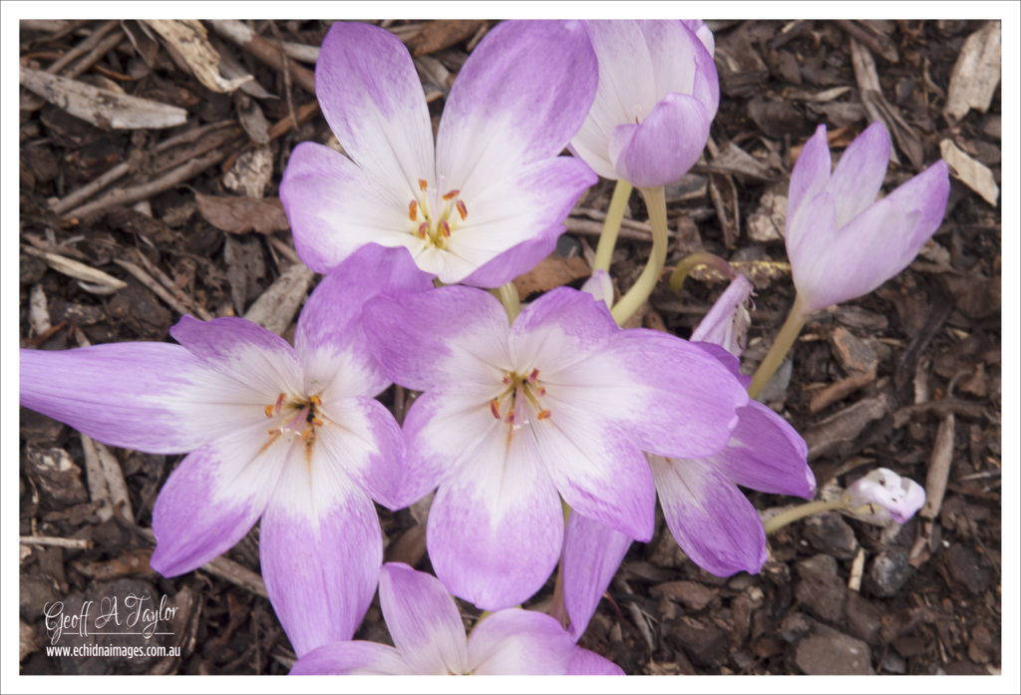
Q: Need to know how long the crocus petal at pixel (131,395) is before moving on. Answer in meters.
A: Around 0.06 m
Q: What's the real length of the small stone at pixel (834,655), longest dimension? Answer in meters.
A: Around 0.02 m
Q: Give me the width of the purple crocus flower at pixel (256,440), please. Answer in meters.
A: Around 0.09 m
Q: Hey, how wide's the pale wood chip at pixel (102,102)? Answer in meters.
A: Around 0.01 m
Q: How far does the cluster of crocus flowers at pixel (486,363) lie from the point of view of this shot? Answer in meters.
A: Around 0.29 m
